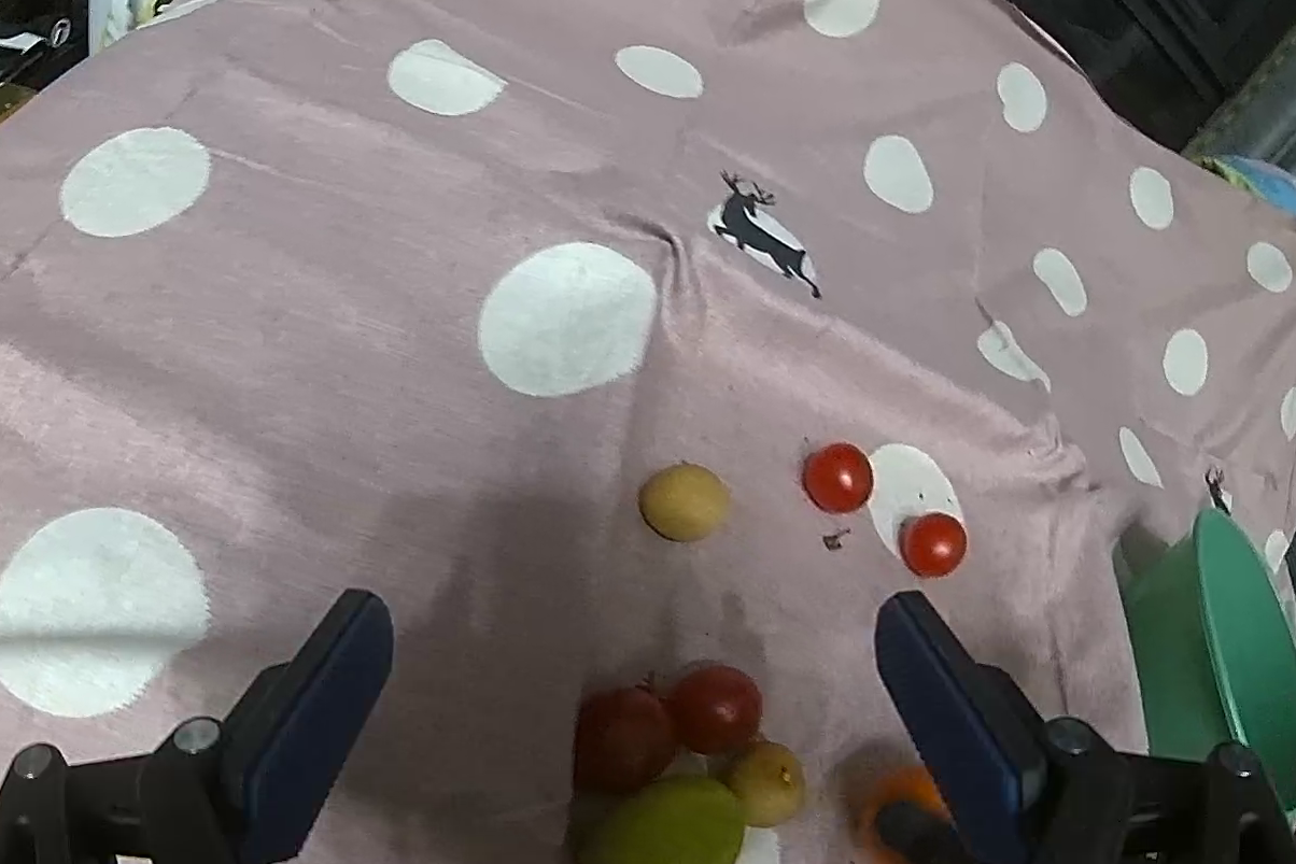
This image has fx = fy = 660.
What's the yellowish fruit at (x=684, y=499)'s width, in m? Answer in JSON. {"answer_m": 0.027}
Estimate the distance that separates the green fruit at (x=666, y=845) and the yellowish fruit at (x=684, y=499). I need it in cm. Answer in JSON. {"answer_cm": 10.9}
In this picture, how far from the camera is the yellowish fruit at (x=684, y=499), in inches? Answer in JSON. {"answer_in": 8.3}
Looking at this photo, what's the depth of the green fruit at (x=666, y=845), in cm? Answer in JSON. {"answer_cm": 13.2}
